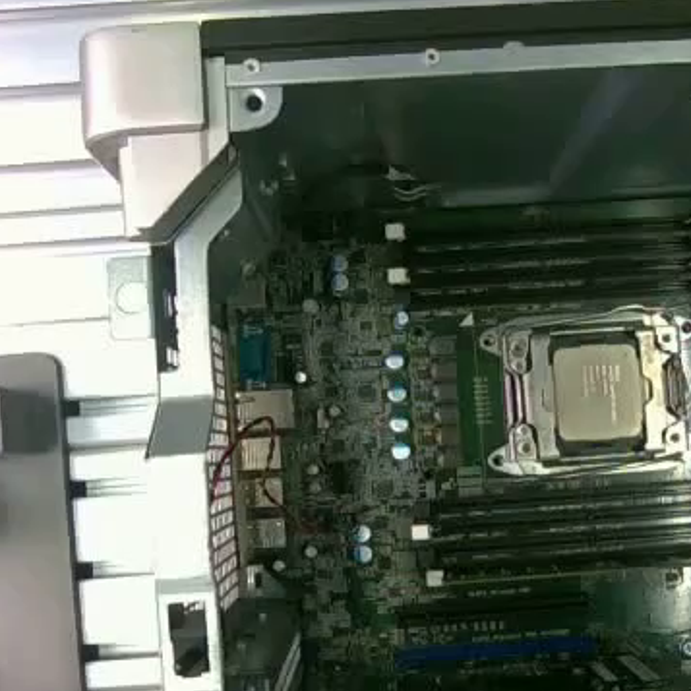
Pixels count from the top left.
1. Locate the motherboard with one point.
(x=339, y=469)
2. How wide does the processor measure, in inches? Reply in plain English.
1.7 inches
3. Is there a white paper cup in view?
No.
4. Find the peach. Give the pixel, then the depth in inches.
I can't spot any peach.
